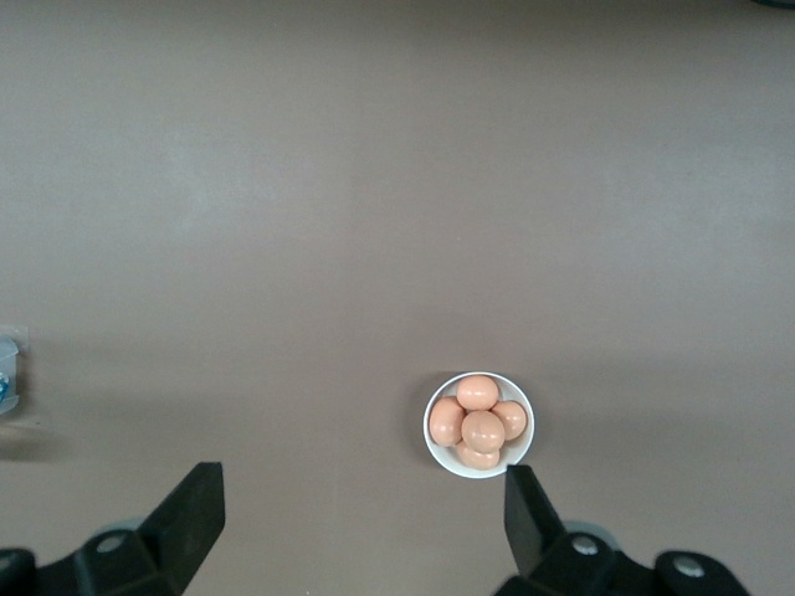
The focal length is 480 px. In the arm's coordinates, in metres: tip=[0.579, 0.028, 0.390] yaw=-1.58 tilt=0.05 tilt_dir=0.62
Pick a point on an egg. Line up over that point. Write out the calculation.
Egg: at (445, 419)
Where the gripper would land: (398, 327)
Gap right in the image ≈ 0.050 m
Gap up in the image ≈ -0.095 m
Image right, in the arm's axes = (cos(yaw), sin(yaw)) = (cos(-1.58), sin(-1.58)) = (-0.009, -1.000)
Image up, in the arm's axes = (-sin(yaw), cos(yaw)) = (1.000, -0.009)
Move = gap right × image right + gap up × image up = 0.050 × (-0.009, -1.000) + (-0.095) × (1.000, -0.009) = (-0.095, -0.049) m
New position = tip + move = (0.579, 0.028) + (-0.095, -0.049) = (0.484, -0.021) m
Length of the move = √((-0.095)² + (-0.049)²) = 0.107 m
Lined up already (within 0.02 m)? 0.107 ≥ 0.02, so no
